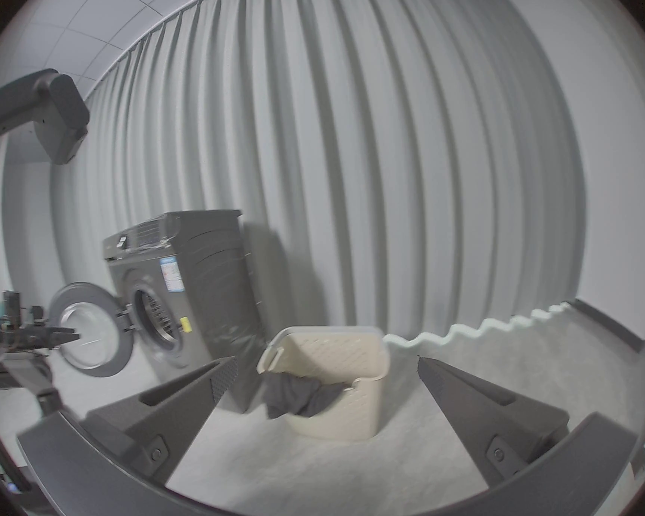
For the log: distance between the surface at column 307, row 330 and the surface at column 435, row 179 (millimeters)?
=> About 896 mm, straight-line.
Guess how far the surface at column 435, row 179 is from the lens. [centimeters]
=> About 81.5 cm from the camera.
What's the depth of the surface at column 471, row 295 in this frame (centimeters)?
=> Somewhere near 91.2 cm.
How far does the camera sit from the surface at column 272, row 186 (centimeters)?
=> Roughly 94.5 cm.
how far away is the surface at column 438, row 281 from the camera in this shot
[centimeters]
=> 92.2 cm or so.
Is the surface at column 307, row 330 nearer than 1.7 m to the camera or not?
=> Yes
